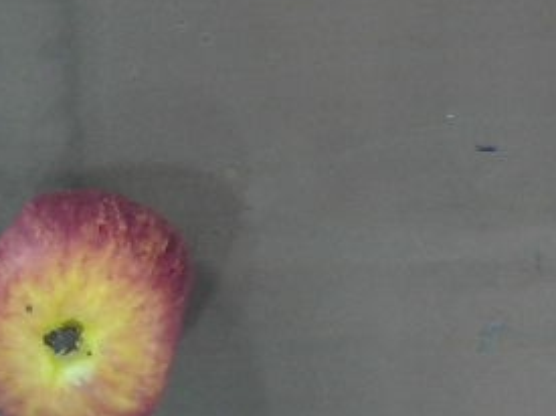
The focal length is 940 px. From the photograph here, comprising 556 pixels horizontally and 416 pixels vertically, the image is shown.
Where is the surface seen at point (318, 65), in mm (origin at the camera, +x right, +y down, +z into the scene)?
(13, -46, 303)

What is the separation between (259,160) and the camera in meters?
0.306

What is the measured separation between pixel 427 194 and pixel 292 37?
6.7cm

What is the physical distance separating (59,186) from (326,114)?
0.090 metres

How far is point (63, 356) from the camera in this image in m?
0.247

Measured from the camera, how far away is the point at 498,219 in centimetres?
31.4

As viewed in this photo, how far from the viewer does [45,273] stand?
24.6 cm

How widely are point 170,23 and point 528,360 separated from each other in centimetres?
16.1

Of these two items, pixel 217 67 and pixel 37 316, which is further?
pixel 217 67

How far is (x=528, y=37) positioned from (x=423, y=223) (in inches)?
2.69

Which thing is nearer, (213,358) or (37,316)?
(37,316)

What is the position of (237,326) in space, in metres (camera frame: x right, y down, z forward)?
(-0.014, 0.039, 0.314)

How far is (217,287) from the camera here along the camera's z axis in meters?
0.312

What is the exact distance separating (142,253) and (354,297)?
88mm

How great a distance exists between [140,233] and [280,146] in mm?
67

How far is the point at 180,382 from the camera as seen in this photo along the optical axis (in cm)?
31.5

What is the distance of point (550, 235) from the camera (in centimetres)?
31.6

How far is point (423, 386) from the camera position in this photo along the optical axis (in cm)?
32.1

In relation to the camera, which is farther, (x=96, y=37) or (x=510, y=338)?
(x=510, y=338)

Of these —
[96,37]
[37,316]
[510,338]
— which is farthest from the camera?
[510,338]

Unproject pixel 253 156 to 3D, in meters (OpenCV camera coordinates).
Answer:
(-0.008, -0.017, 0.306)

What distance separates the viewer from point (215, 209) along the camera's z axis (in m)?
0.308

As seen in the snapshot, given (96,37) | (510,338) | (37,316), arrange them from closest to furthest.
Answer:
(37,316) < (96,37) < (510,338)
